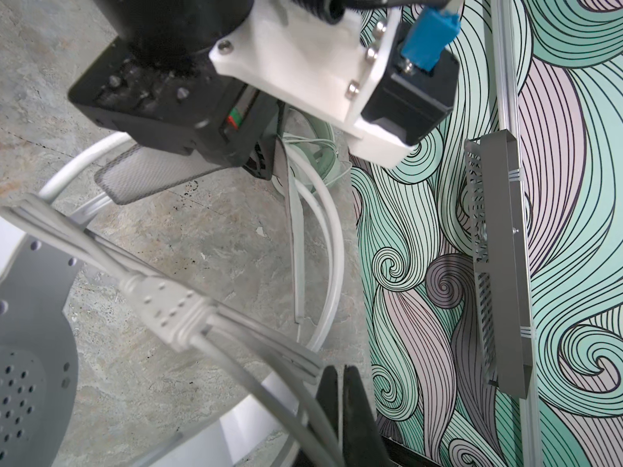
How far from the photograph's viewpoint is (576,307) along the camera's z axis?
42.9 centimetres

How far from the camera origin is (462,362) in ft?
1.931

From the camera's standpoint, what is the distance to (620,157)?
0.371 metres

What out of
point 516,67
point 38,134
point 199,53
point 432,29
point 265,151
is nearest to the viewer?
point 432,29

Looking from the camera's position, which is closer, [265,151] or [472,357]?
[265,151]

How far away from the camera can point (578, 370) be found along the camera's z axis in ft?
1.423

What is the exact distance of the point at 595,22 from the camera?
1.233ft

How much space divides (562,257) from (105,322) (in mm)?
728

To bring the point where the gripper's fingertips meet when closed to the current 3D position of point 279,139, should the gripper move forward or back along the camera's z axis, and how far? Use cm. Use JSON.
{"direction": "forward", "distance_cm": 6.5}

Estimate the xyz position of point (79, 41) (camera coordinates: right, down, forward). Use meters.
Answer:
(-0.287, -0.226, 0.361)

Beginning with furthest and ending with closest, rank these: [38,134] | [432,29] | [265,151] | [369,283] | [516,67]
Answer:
[369,283] → [516,67] → [38,134] → [265,151] → [432,29]

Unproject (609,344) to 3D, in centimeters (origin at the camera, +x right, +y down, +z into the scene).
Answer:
(51.6, 18.1, 40.1)

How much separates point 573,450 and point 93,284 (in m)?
0.833

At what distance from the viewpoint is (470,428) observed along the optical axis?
587mm

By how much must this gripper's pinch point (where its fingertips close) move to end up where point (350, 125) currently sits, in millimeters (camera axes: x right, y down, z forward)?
(8, -94, 18)

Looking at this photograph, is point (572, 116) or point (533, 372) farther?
point (533, 372)

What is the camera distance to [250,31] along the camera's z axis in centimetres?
10.2

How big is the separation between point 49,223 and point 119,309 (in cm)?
27.8

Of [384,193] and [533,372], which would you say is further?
[384,193]

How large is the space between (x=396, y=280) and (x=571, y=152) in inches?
17.31

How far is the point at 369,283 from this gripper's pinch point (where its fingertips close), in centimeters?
68.4

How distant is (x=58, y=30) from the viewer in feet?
1.145

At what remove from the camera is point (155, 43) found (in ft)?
0.343

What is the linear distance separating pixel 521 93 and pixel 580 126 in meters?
0.115

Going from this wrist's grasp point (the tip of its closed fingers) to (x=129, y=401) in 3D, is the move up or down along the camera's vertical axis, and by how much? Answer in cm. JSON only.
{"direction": "down", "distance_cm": 15.8}

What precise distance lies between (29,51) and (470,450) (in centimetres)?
100.4

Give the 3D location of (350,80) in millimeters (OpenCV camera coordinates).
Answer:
(17, -60, 108)
